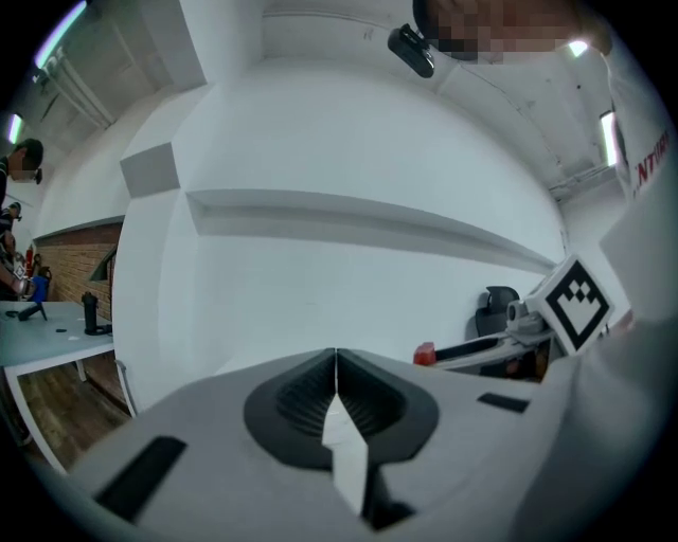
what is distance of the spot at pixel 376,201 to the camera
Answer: 616 mm
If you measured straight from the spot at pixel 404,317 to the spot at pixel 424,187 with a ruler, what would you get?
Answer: 640 mm
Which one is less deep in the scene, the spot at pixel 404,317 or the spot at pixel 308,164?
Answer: the spot at pixel 308,164
